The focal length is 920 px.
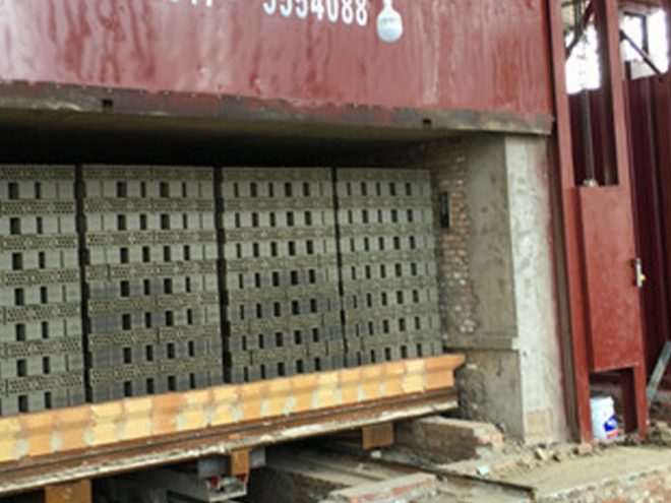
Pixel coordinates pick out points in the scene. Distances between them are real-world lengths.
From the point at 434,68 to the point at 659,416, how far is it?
440 cm

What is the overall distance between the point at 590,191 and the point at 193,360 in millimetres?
3887

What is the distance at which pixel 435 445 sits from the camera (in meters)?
7.99

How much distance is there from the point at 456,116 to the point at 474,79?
39 centimetres

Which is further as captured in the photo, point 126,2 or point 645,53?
point 645,53

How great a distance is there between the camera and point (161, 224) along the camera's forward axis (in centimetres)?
653

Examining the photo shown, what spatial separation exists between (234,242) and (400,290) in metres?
1.79

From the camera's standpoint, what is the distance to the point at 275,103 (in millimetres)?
6474

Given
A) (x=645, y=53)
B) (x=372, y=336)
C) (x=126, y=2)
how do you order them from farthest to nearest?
(x=645, y=53) → (x=372, y=336) → (x=126, y=2)

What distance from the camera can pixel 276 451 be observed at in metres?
8.30

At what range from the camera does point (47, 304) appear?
19.4 ft

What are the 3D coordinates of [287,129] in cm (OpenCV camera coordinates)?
(-37, -93, 701)

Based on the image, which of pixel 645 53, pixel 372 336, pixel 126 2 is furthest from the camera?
pixel 645 53

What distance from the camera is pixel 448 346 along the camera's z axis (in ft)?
27.6

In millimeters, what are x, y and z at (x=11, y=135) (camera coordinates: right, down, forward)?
(-2327, -834, 6468)

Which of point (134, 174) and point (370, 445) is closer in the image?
point (134, 174)

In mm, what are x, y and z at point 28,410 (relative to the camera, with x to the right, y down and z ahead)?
(-1964, 1017, 5772)

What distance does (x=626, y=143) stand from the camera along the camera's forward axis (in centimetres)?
927

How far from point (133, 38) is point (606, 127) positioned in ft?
15.8

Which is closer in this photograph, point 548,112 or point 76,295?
point 76,295

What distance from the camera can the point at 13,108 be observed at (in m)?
5.34

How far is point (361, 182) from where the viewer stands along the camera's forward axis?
788cm

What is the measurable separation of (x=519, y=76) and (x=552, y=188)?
1.02 metres
